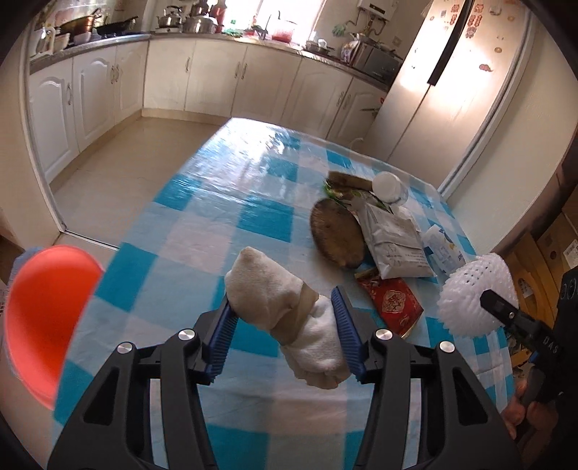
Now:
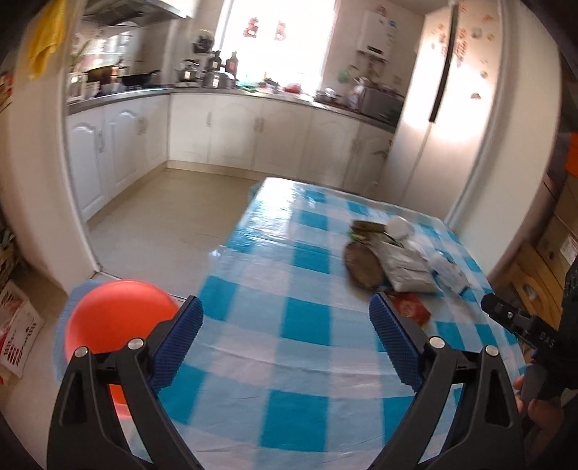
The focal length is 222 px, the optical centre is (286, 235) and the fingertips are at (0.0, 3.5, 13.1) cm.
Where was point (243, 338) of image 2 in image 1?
[146, 339]
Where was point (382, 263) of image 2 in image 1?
[365, 233]
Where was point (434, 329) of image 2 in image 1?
[424, 329]
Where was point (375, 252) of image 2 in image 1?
[356, 216]
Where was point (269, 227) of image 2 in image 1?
[216, 174]
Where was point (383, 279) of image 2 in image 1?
[365, 257]
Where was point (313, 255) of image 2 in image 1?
[269, 214]
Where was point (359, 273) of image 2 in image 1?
[330, 244]
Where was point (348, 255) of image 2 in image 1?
[316, 217]
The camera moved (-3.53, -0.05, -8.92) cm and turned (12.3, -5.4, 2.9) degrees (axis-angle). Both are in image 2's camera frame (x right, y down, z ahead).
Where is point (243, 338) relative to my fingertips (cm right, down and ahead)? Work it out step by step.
Same point in image 1: (146, 339)
Lens distortion: too large to triangulate
Depth ≈ 19.8 cm
Right of the camera ≈ -4.2 cm
Down from the camera ≈ 10.1 cm
Offset = (right, down, depth) - fingertips = (-4.2, 10.1, 19.8) - (0.0, 3.5, 13.1) = (-4.2, 6.6, 6.7) cm
Between the fingers? no
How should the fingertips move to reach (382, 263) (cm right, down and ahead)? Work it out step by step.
Same point in image 1: (365, 233)
Lens distortion: too large to triangulate
Depth ≈ 29.5 cm
Right of the camera ≈ 13.8 cm
Down from the camera ≈ 3.9 cm
Offset = (right, down, depth) - fingertips = (13.8, 3.9, 29.5) - (0.0, 3.5, 13.1) = (13.8, 0.4, 16.4) cm
Between the fingers? no
